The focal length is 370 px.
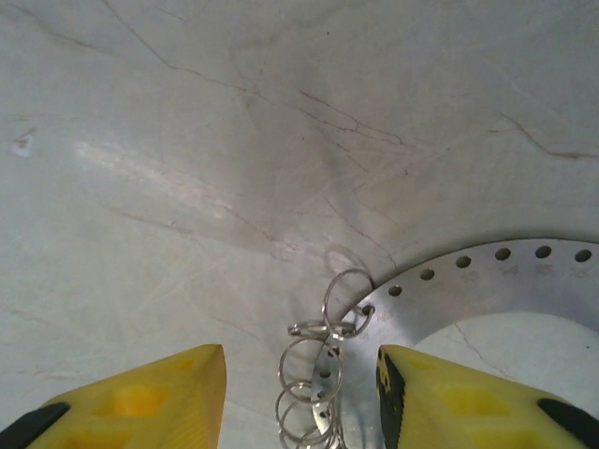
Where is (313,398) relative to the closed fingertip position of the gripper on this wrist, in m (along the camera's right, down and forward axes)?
(0.006, 0.035, 0.056)

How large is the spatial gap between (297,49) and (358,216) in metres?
0.050

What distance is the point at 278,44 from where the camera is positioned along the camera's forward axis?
94mm

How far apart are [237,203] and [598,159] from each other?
10.2cm

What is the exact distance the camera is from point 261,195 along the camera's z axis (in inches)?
4.43

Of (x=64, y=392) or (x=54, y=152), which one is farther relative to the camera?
(x=64, y=392)

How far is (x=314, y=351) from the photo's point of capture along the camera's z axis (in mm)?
138

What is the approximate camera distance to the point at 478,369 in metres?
0.135

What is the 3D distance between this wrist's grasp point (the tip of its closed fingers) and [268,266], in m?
0.039

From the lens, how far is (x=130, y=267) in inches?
5.05

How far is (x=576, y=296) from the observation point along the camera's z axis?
118 mm

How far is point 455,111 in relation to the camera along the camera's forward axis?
0.097m

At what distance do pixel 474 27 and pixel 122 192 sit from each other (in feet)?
0.358

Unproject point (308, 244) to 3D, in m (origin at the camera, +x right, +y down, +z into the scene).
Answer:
(0.004, 0.006, 0.118)

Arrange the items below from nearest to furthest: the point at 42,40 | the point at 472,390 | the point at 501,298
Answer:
the point at 472,390
the point at 42,40
the point at 501,298

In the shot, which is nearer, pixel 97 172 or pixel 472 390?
pixel 472 390

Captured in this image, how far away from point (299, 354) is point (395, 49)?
107 mm

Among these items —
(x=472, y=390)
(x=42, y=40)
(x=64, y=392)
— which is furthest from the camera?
(x=64, y=392)

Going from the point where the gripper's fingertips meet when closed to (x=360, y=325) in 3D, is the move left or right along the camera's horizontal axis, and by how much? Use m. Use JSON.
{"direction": "right", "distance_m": 0.022}

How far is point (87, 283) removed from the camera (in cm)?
13.3

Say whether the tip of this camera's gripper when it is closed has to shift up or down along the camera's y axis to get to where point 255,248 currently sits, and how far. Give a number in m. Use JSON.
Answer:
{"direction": "up", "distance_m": 0.028}

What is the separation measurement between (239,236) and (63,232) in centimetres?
6.1

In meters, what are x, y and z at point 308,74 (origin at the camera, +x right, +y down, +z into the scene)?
(0.003, -0.040, 0.097)

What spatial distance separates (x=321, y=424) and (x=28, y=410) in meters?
0.135

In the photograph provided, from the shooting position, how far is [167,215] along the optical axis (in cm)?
11.8

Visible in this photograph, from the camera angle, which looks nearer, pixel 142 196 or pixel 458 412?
pixel 458 412

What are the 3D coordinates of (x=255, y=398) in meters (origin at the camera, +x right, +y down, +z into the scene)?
(-0.017, 0.071, 0.152)
